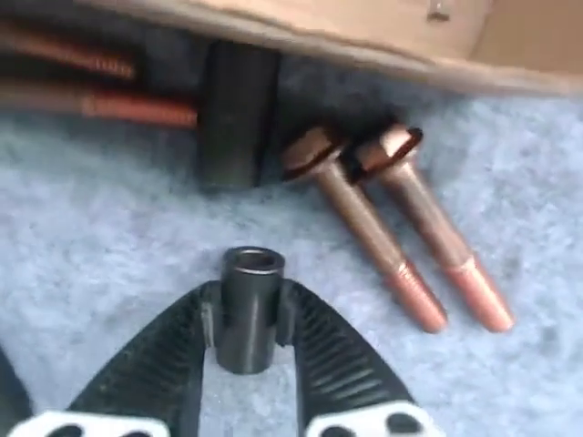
What does the held sleeve measure lengthwise in inches? Just the number. 1.4
How wide does the held sleeve measure in inches? Just the number. 0.6
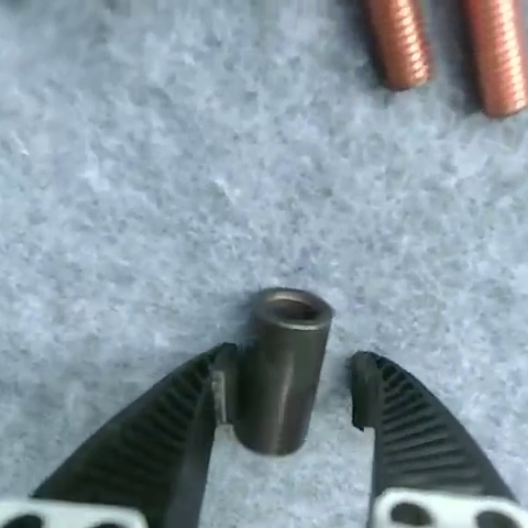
What does the sleeve measure lengthwise in inches? Just the number. 1.5
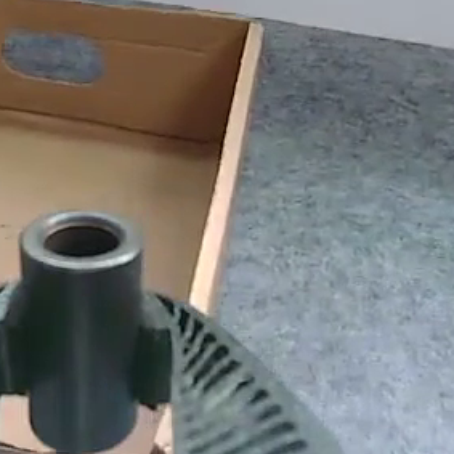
What does the black cylindrical sleeve measure lengthwise in inches? Just the number. 1.5
